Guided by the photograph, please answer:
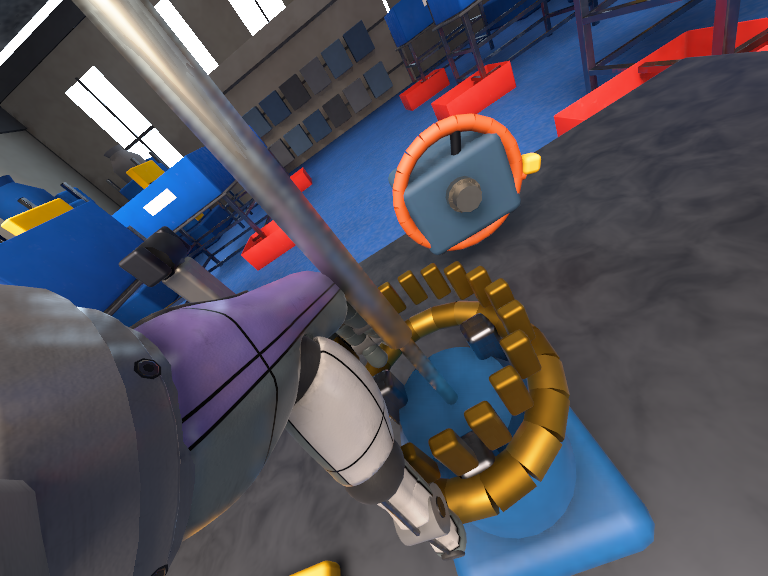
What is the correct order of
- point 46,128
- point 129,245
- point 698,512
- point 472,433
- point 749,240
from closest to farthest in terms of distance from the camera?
point 472,433 < point 698,512 < point 749,240 < point 129,245 < point 46,128

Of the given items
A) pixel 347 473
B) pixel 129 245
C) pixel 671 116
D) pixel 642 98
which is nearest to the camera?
pixel 347 473

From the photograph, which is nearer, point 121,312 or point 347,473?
point 347,473

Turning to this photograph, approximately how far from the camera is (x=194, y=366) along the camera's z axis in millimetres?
57

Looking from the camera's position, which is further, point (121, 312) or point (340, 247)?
point (121, 312)

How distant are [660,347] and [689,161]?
0.347 m

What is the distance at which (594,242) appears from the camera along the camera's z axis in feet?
1.474

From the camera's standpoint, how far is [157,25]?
8.1cm

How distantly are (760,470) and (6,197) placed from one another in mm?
7387

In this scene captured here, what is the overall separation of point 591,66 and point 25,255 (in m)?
3.809

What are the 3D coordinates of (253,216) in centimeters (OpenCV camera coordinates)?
(-323.3, -177.1, 731.8)

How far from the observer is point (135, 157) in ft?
22.980

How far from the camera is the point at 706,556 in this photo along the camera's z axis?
0.213 metres

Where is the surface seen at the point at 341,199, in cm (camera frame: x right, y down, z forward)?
(-61.0, -127.1, 424.2)

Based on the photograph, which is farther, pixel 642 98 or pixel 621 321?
pixel 642 98

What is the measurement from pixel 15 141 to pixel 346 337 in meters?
12.584

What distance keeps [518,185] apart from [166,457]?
1.724 ft

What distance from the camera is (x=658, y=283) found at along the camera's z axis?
1.178 feet

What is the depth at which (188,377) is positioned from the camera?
0.180 feet

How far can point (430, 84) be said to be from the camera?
5.615 metres

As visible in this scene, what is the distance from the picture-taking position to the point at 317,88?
26.269ft

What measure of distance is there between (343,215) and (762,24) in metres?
3.301

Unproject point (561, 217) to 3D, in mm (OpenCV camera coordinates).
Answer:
(314, -125, 522)
